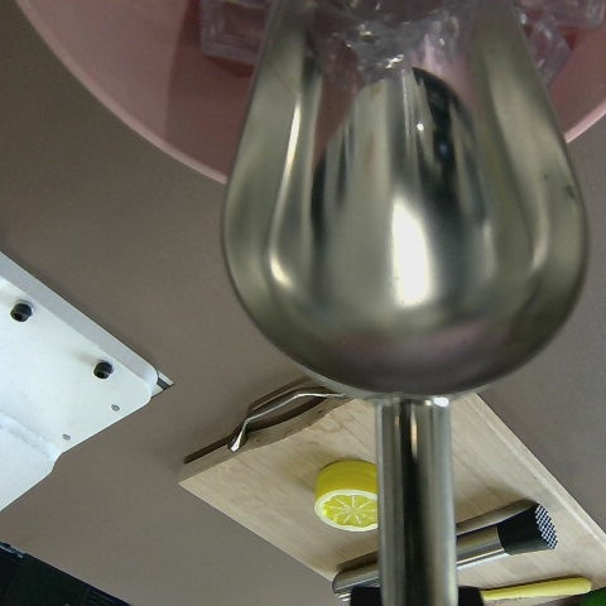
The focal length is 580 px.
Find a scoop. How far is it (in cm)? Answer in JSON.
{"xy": [404, 220], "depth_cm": 13.2}
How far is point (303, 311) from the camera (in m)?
0.139
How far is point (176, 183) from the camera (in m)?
0.308
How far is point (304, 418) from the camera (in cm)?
41.0
